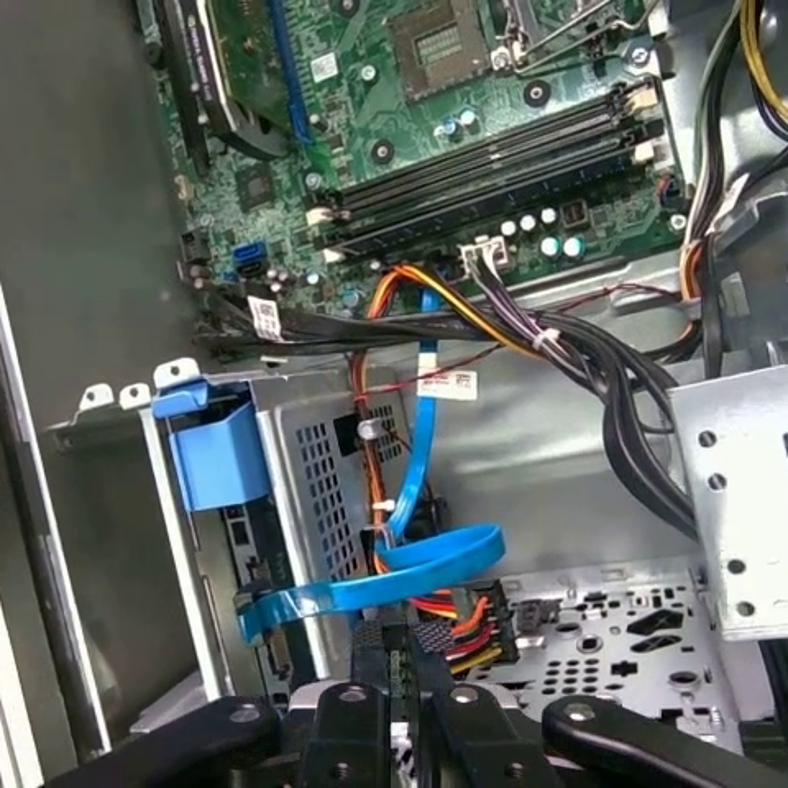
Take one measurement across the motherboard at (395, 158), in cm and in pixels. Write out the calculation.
True span ≈ 25.5 cm
Edge pixels: (173, 158), (673, 158)
Span in pixels = 673 - 173 = 500 px
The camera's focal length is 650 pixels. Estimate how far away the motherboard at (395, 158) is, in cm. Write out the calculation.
Depth = focal length · true span / span in pixels = 650 · 25.5 / 500 = 33.1 cm
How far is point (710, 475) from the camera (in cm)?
14.8
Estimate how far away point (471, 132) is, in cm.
30.2
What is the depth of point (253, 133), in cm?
29.1
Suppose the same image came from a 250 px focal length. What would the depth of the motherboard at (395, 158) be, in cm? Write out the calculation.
Depth = focal length · true span / span in pixels = 250 · 25.5 / 500 = 12.8 cm
